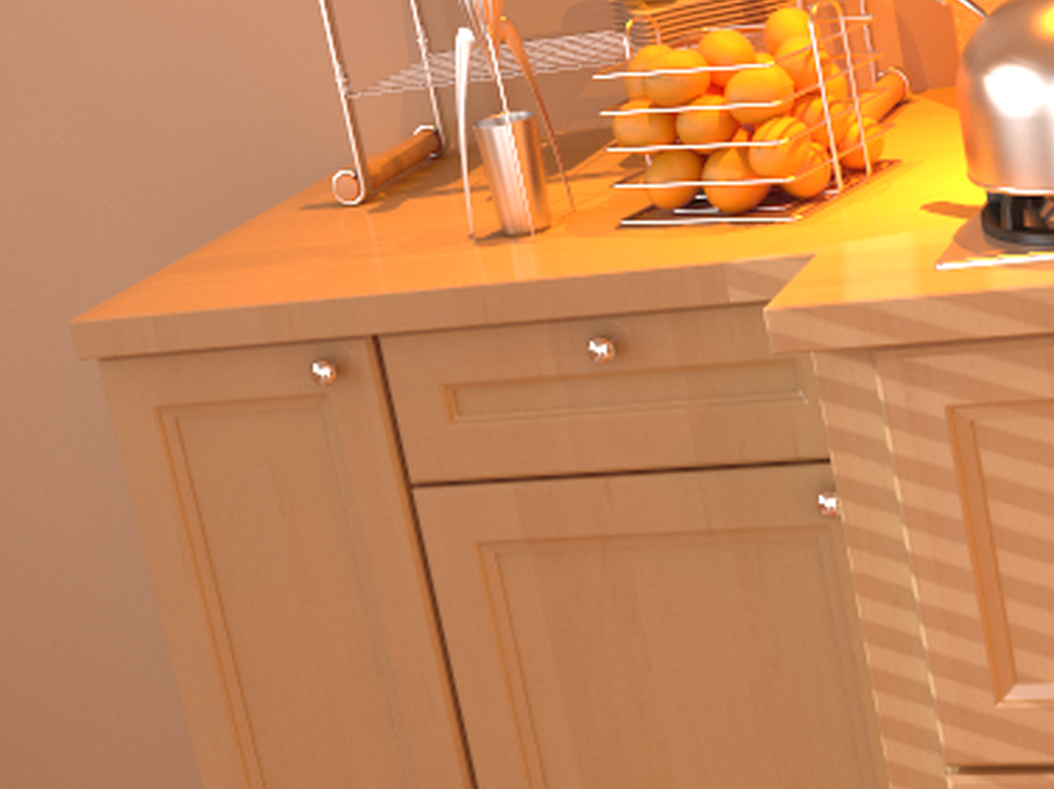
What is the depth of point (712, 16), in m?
2.478
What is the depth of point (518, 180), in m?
2.262
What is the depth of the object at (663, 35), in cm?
248.6
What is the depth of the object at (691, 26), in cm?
248.4
